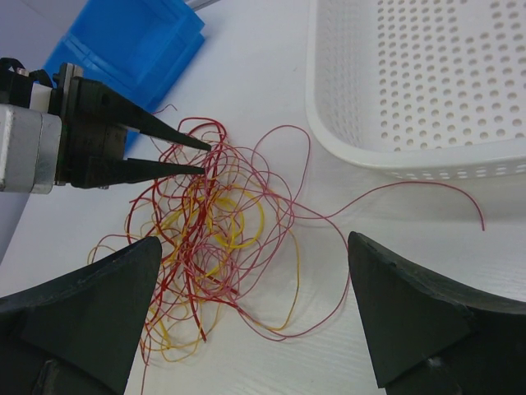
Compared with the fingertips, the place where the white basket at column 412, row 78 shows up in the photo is higher.
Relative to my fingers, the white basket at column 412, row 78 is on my right.
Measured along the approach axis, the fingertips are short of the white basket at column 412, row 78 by 0.194 metres.
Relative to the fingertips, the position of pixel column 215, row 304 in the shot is lower.
